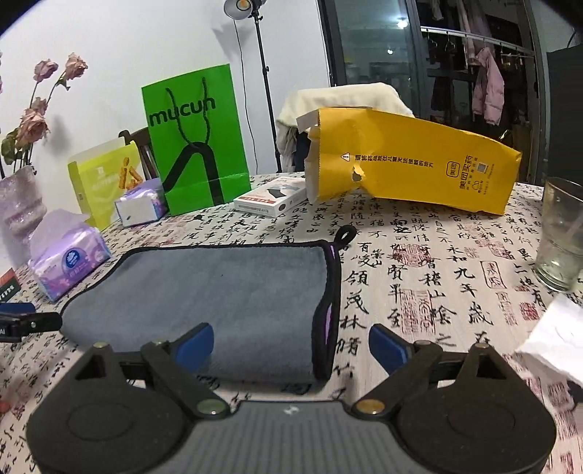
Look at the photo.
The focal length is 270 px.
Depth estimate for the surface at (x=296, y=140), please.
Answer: 1.247 meters
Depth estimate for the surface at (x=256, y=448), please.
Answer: 0.043 meters
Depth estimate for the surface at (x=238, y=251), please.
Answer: 0.318 meters
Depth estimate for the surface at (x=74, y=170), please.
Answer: 0.429 meters
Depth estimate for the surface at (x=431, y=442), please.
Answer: 0.040 meters
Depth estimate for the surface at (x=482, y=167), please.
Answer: 0.295 meters
